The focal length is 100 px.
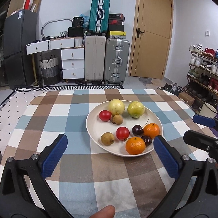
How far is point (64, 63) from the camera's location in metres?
1.604

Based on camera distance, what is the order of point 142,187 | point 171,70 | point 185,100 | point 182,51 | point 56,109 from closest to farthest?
point 142,187 → point 56,109 → point 185,100 → point 182,51 → point 171,70

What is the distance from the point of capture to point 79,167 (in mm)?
198

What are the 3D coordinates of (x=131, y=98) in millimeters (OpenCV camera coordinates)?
(104, -45, 462)

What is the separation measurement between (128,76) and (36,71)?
2.135 m

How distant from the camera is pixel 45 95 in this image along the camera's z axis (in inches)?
16.96

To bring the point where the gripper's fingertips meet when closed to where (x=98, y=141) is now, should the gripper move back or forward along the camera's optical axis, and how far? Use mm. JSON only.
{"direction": "forward", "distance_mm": 125}

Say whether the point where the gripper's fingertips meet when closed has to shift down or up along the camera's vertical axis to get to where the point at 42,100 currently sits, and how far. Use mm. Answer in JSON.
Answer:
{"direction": "up", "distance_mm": 67}

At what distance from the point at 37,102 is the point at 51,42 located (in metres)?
1.669

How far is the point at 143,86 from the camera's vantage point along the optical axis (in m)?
2.020

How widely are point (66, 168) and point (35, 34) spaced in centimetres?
257.9

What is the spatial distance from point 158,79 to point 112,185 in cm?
295.8

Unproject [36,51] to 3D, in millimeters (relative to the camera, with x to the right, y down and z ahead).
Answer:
(-1356, -1058, 1334)

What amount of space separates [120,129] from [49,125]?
219mm

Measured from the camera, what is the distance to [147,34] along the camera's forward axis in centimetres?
191.9

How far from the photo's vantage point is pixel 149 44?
81.95 inches

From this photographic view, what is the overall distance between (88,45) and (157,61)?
1.897 m

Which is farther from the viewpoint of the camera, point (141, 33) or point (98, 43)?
point (141, 33)

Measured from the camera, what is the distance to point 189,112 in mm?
408

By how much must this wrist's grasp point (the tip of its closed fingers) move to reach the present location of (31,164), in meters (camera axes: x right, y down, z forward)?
(-0.057, 0.010, -0.081)

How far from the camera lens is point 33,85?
1.726 m

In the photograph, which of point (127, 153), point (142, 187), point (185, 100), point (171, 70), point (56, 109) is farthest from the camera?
point (171, 70)

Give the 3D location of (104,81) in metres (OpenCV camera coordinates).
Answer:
(-0.085, -0.525, 1.921)

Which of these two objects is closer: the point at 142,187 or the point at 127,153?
the point at 142,187

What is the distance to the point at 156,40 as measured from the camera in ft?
6.588

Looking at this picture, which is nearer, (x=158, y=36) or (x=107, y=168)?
(x=107, y=168)

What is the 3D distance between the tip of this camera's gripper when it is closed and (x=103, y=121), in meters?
0.193
